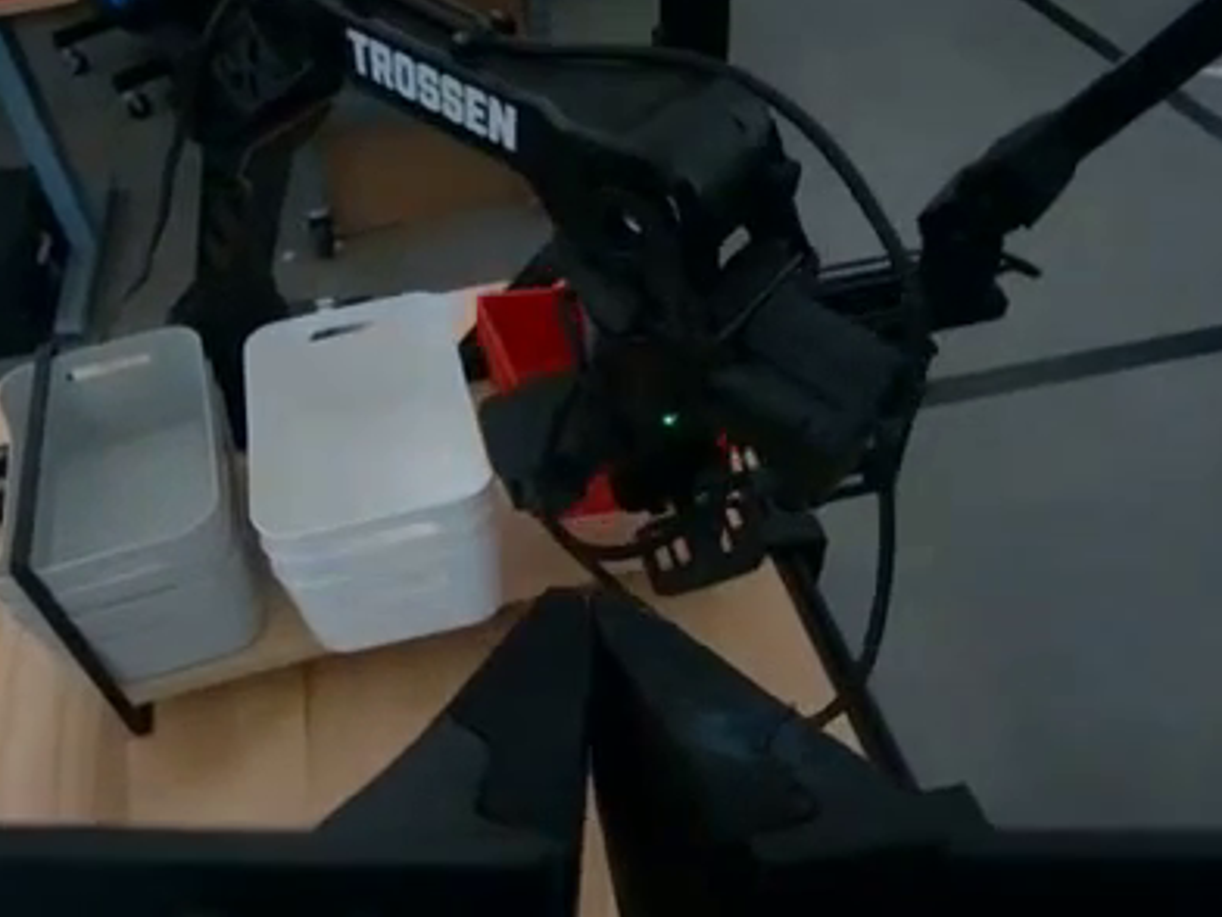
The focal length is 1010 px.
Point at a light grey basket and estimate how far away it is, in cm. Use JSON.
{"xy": [138, 553], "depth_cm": 56.4}
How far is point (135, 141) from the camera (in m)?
3.10
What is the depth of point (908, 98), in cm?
277.2
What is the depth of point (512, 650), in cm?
8.9
